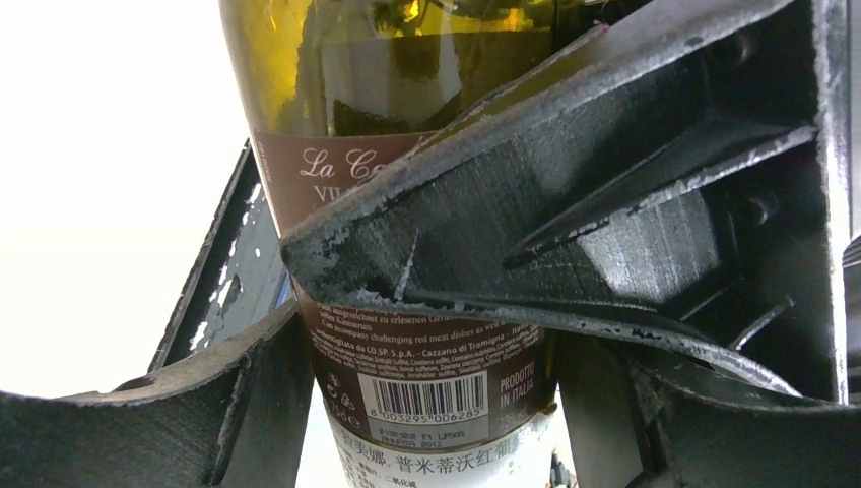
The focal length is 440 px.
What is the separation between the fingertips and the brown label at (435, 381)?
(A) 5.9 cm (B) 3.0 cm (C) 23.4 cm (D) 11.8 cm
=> (A)
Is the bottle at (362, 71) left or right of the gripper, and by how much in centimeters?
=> left: 1.2 cm
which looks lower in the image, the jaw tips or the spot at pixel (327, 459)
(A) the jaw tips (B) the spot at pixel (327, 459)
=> (B)
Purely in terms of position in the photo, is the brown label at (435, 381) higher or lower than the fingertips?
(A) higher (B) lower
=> (B)
